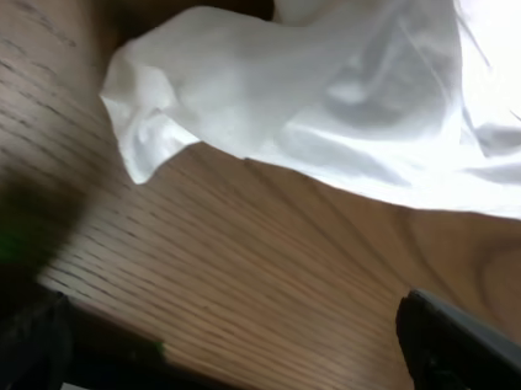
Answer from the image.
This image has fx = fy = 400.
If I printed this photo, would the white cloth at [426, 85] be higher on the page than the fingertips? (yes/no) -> Yes
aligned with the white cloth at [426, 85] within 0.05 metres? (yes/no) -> No
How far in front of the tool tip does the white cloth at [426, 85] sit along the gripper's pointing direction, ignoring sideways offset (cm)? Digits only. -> 7.6
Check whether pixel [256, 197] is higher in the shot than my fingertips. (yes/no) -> Yes
